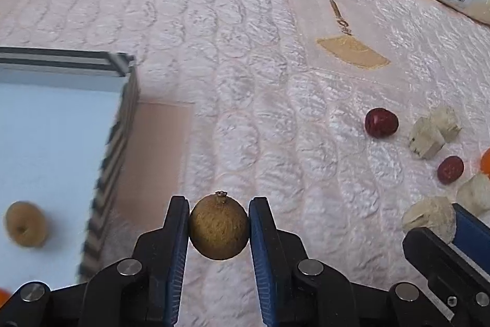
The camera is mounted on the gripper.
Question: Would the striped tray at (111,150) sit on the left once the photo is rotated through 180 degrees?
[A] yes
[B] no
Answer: B

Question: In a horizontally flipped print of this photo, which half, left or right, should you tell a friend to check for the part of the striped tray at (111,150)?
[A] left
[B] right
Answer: B

